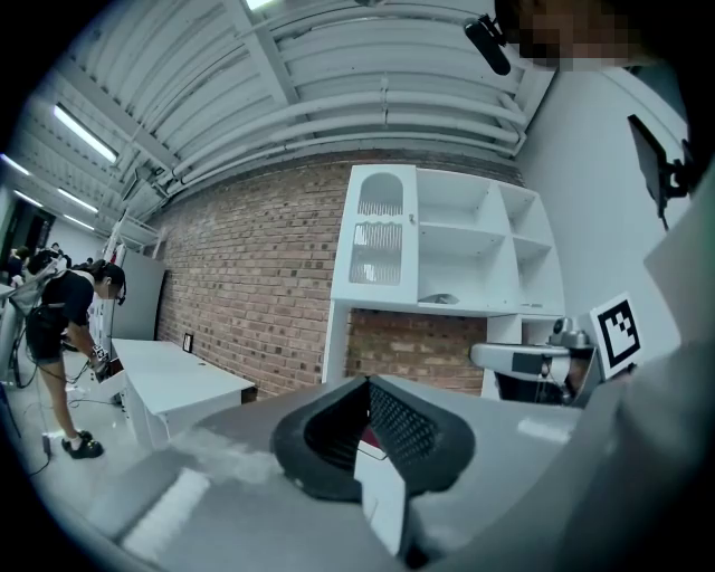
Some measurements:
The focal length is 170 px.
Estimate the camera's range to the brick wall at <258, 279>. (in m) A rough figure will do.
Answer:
1.00 m
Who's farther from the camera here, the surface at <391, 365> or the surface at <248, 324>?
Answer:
The surface at <248, 324>
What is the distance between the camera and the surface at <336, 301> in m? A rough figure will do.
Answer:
0.59 m
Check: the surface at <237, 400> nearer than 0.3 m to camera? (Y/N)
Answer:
N
